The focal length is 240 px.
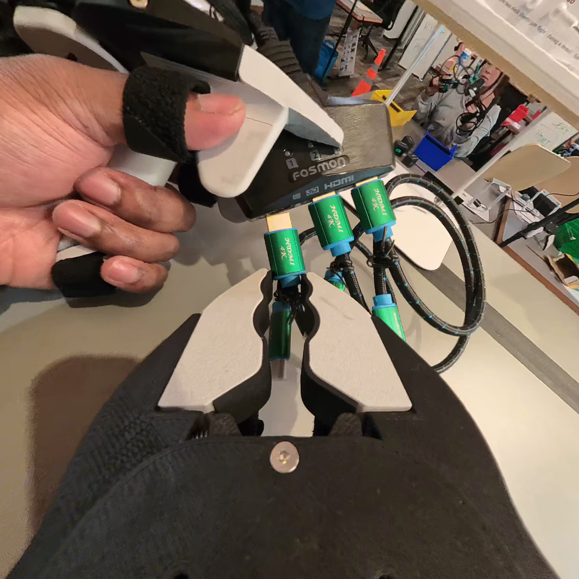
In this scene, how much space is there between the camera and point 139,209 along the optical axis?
0.116m

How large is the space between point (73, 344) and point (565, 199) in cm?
228.3

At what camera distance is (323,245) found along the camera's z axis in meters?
0.138

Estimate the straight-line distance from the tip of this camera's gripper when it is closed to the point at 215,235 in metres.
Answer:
0.093

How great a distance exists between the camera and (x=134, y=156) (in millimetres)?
115

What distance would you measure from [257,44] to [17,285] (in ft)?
0.561

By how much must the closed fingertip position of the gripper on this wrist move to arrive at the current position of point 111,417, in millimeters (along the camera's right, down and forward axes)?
(-44, 40, -83)

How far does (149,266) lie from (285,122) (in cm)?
10.1

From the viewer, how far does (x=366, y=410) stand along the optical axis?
0.063 meters

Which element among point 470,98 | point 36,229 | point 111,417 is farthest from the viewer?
point 470,98

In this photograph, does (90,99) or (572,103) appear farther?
(572,103)

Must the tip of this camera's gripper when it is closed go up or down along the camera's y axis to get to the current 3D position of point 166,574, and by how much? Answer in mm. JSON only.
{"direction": "down", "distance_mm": 51}

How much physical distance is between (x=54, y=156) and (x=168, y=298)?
0.312 ft

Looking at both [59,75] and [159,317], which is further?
[159,317]

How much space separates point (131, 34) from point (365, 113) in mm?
108

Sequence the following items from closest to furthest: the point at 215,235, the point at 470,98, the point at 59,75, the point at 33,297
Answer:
the point at 59,75, the point at 33,297, the point at 215,235, the point at 470,98

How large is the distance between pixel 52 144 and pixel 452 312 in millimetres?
330

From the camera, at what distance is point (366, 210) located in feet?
0.450

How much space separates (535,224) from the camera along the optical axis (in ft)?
3.725

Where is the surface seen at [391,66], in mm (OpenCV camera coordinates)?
(1755, -3850, 4188)

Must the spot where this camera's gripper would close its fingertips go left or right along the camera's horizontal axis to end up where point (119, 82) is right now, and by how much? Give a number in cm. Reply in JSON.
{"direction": "left", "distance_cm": 6.1}

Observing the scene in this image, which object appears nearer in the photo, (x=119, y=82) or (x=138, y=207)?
(x=119, y=82)

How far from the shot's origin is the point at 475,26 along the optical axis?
22.8 cm

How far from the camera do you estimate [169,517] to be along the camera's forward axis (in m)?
0.042

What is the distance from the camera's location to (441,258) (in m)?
0.302

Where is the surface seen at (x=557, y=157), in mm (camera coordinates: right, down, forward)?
(1273, -628, 1155)

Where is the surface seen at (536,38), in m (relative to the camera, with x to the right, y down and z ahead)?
(0.226, -0.230, 0.223)
